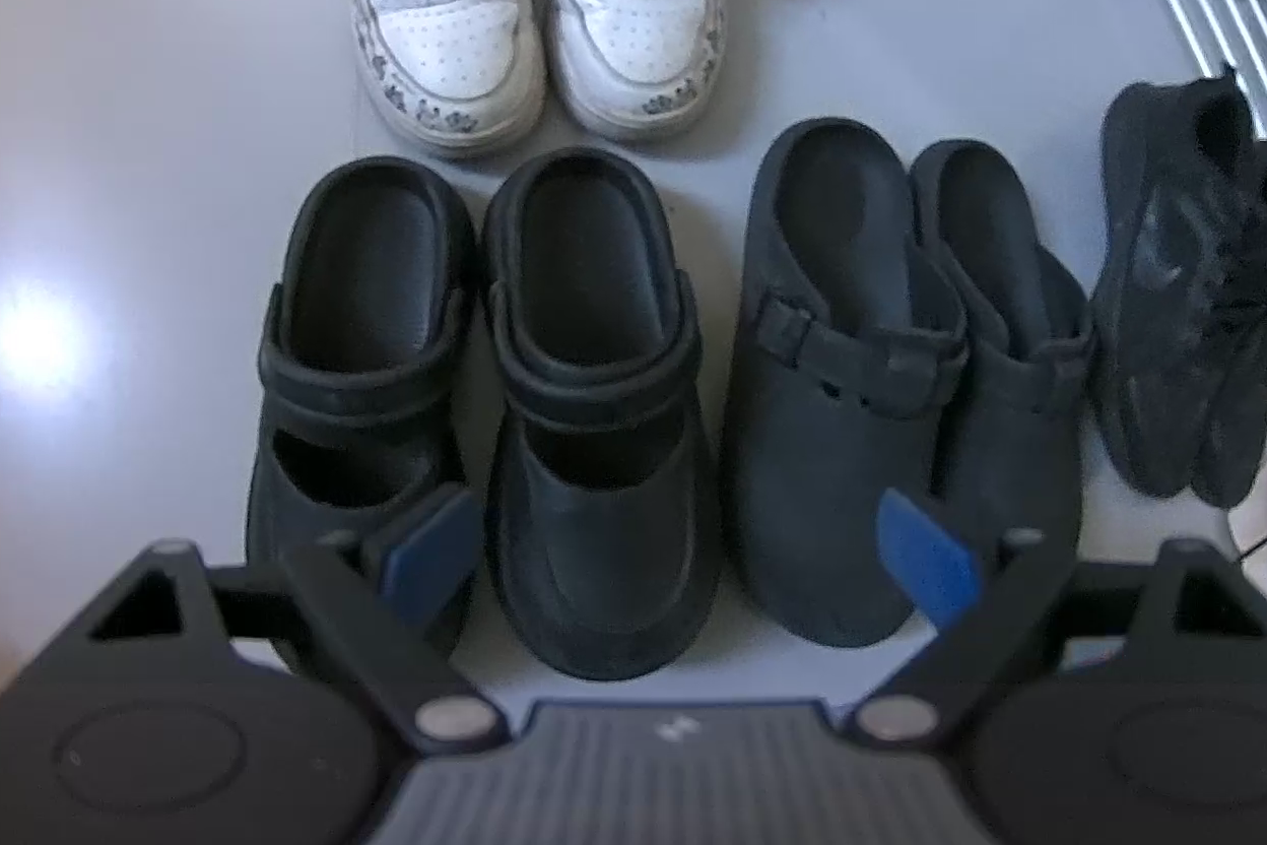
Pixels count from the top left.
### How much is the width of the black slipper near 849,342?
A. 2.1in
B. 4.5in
B.

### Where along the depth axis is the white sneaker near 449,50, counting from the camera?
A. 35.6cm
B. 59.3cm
A.

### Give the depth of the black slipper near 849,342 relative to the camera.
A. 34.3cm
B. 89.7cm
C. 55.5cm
A.

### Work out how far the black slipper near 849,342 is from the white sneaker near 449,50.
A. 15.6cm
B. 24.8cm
B.

